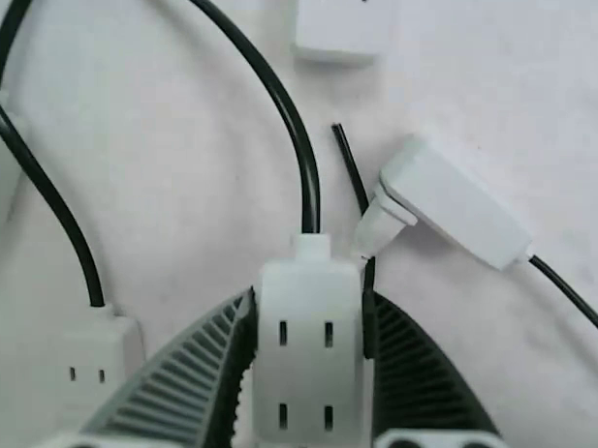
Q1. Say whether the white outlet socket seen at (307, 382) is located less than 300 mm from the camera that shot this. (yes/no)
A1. Yes

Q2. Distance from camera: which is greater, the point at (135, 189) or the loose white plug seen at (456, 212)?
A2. The point at (135, 189)

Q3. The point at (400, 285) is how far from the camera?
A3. 186 mm

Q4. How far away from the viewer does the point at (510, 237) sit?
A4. 160 mm

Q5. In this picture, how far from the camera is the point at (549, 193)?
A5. 180 mm

